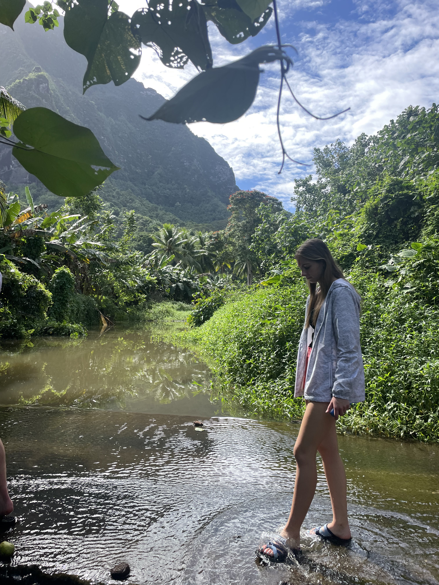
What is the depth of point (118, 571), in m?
1.438
